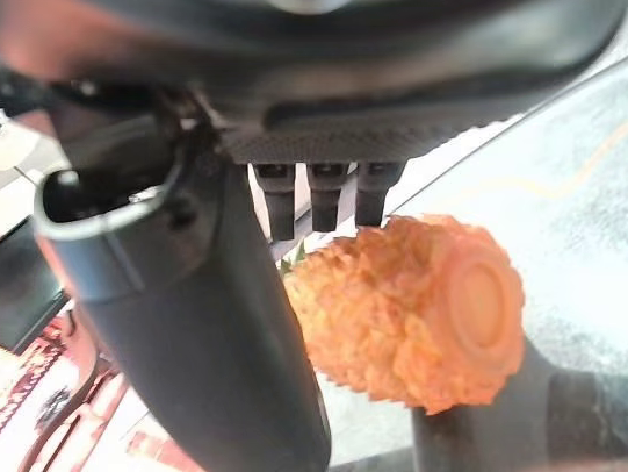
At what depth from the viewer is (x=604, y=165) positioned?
0.20 metres

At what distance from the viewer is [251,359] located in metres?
0.07

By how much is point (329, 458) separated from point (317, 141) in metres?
0.09

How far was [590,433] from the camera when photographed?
133mm

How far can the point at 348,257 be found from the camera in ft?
0.41

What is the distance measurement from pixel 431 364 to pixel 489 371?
0.02 metres

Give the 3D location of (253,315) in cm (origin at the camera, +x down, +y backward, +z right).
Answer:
(1.6, -6.8, -1.2)

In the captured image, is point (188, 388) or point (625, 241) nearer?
point (188, 388)

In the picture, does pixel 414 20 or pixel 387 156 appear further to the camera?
pixel 387 156

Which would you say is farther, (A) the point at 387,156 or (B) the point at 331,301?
(B) the point at 331,301

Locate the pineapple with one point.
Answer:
(410,313)

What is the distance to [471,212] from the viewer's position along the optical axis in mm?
275

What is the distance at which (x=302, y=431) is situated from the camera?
0.09m

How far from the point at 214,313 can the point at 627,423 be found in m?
0.15

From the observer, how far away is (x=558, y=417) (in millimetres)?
145

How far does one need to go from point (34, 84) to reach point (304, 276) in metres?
0.10

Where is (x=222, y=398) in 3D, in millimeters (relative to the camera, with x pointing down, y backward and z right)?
(34, -70, -19)

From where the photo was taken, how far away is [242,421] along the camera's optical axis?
7.6 centimetres
